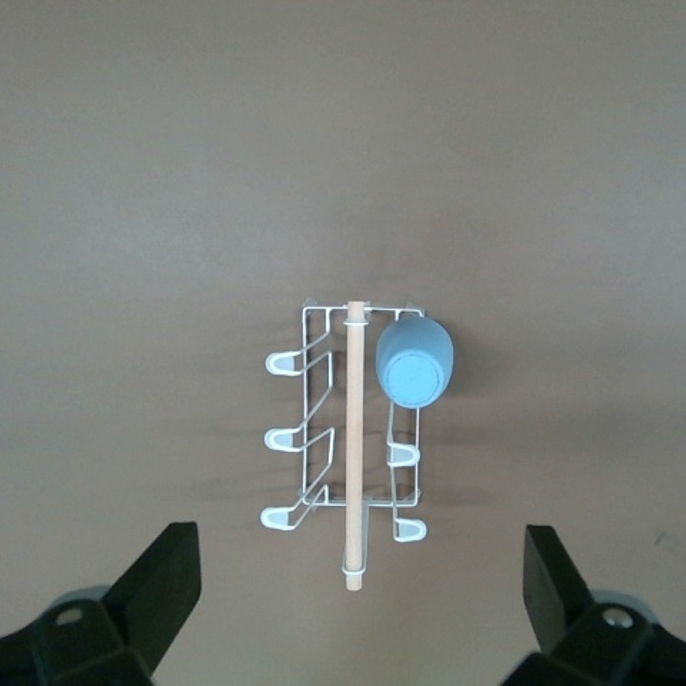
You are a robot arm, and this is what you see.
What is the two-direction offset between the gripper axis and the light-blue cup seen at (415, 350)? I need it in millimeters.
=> Move 26 millimeters to the right and 34 millimeters up.
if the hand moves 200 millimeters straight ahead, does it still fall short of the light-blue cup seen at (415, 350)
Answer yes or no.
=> yes
